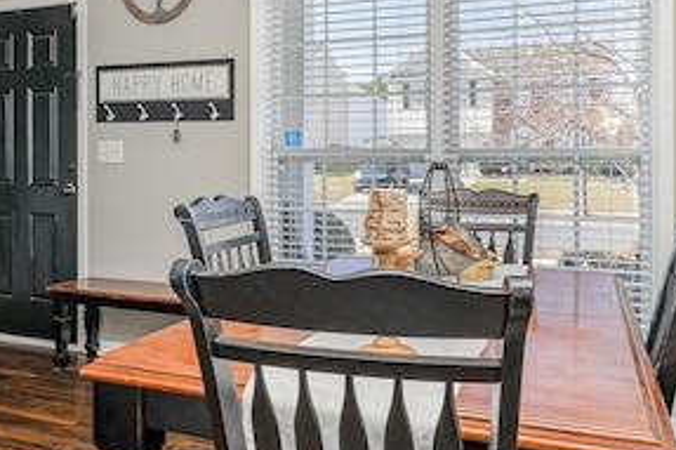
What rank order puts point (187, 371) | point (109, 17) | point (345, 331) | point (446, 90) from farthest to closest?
point (109, 17), point (446, 90), point (187, 371), point (345, 331)

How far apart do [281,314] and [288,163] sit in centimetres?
282

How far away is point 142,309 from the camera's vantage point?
12.5 ft

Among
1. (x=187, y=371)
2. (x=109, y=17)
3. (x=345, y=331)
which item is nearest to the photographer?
(x=345, y=331)

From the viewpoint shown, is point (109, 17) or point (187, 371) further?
point (109, 17)

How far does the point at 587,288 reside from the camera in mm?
2191

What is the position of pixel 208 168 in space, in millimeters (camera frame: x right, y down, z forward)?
(-708, -315, 3876)

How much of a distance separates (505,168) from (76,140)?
255 cm

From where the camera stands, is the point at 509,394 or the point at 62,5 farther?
the point at 62,5

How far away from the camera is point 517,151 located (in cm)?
324

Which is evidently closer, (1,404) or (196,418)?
(196,418)

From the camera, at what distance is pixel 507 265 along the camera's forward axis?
248 centimetres

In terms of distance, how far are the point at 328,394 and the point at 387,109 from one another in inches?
98.2

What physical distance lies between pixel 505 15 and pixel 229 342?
260 cm

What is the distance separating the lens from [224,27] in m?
3.77

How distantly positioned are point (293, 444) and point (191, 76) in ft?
10.1

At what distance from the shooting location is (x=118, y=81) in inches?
161

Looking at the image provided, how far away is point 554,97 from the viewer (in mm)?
3156

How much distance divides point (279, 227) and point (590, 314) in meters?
2.16

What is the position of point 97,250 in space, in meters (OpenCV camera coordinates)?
(-1.43, 0.14, 4.25)

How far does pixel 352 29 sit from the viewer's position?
3.52 m

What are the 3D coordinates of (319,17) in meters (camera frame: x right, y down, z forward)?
(-0.10, -1.06, 3.59)

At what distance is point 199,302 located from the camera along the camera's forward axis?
103 cm
